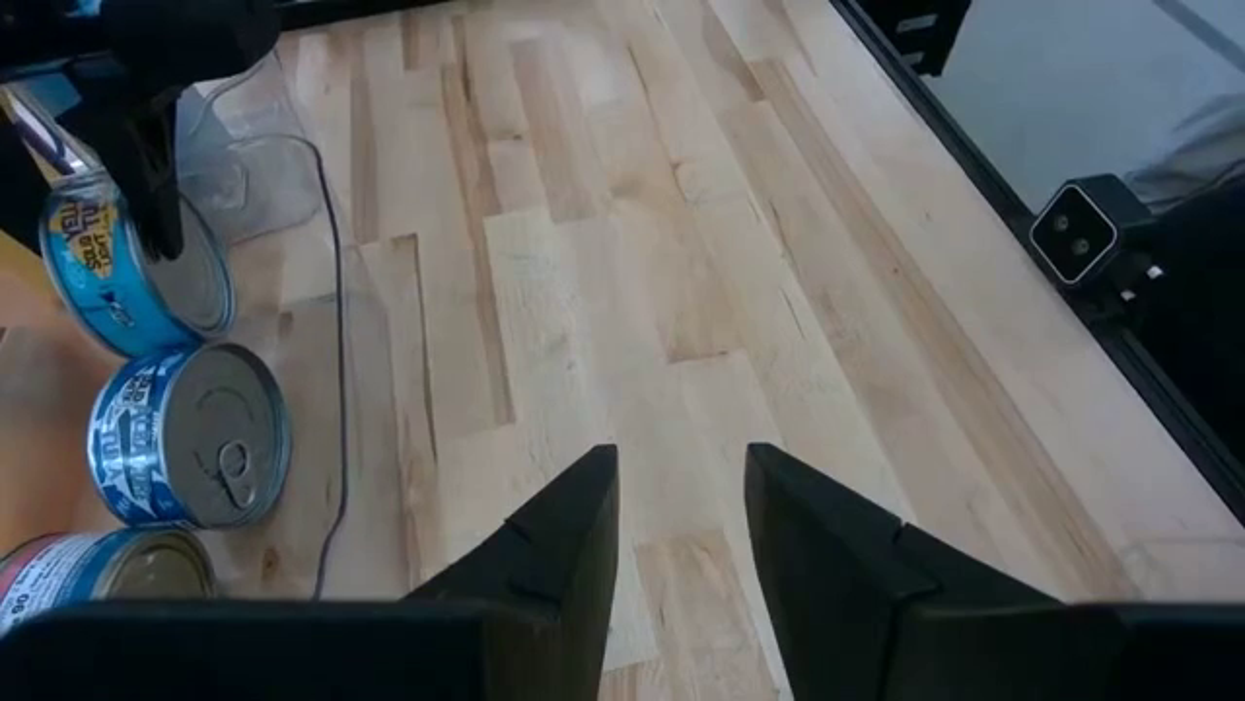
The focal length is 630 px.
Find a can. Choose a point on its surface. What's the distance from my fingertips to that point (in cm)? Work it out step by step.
Where the fingertips would meet: at (686, 465), depth: about 11.0 cm
Can: at (187, 431), depth: about 26.1 cm
Forward = object depth - fingertip depth = 26.1 - 11.0 = 15.1 cm
Right of the fingertips: about -19.4 cm
Down from the fingertips: about 1.3 cm
Straight-line distance = sqrt(forward^2 + right^2 + down^2) = sqrt(15.1^2 + (-19.4)^2 + 1.3^2) = 24.6 cm
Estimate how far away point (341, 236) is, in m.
0.416
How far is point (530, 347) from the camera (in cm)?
36.1
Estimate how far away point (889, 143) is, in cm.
43.6
